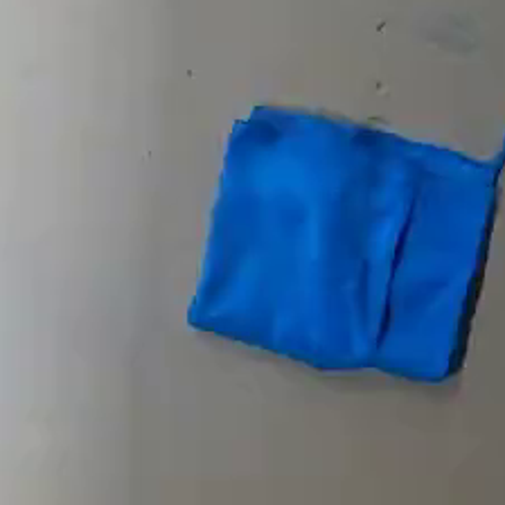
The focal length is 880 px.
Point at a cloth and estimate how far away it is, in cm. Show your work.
Location: (350, 228)
Endpoints: (220, 185), (486, 247)
Size in pixels = sqrt((486 - 220)**2 + (247 - 185)**2) = 273 px
True size ~ 17.0 cm
Distance = focal length * true size / size in pixels = 880 * 17.0 / 273 = 54.8 cm
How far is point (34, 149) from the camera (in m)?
0.557
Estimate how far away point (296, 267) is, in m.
0.546
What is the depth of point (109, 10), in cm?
54.3
